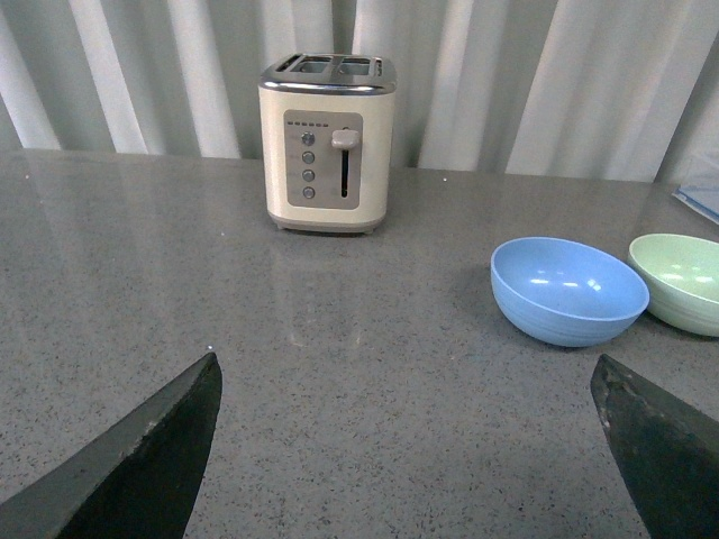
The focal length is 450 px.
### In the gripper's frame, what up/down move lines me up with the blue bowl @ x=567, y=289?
Down 16.9 cm.

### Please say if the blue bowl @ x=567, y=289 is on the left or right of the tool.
Right.

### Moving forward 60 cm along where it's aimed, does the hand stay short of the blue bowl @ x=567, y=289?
No.

